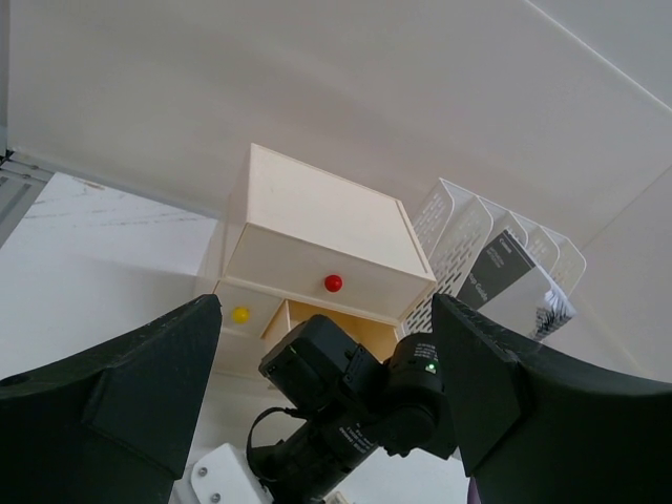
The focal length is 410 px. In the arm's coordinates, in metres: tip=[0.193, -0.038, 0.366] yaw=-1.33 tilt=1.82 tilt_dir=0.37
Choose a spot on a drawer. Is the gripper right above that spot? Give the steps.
Drawer: at (259, 305)
Going straight down, the gripper lands at: (206, 482)
Offset right in the picture ≈ 0.022 m
Offset up in the picture ≈ 0.231 m
Picture right, in the arm's axes = (cos(yaw), sin(yaw)) = (cos(-1.33), sin(-1.33)) = (0.238, -0.971)
Picture up, in the arm's axes = (-sin(yaw), cos(yaw)) = (0.971, 0.238)
Move = offset right × picture right + offset up × picture up = 0.022 × (0.238, -0.971) + 0.231 × (0.971, 0.238) = (0.230, 0.034) m
Target = tip + move = (0.193, -0.038) + (0.230, 0.034) = (0.423, -0.004) m
Length of the move = √(0.230² + 0.034²) = 0.232 m
Lined up (within 0.02 m)? 0.232 ≥ 0.02, so no
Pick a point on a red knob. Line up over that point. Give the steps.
Red knob: at (332, 282)
Going straight down, the gripper lands at: (206, 482)
Offset right in the picture ≈ 0.080 m
Offset up in the picture ≈ 0.234 m
Picture right, in the arm's axes = (cos(yaw), sin(yaw)) = (cos(-1.33), sin(-1.33)) = (0.238, -0.971)
Picture up, in the arm's axes = (-sin(yaw), cos(yaw)) = (0.971, 0.238)
Move = offset right × picture right + offset up × picture up = 0.080 × (0.238, -0.971) + 0.234 × (0.971, 0.238) = (0.246, -0.022) m
Target = tip + move = (0.193, -0.038) + (0.246, -0.022) = (0.439, -0.060) m
Length of the move = √(0.246² + (-0.022)²) = 0.247 m
Lined up to begin with (within 0.02 m)? 0.247 ≥ 0.02, so no
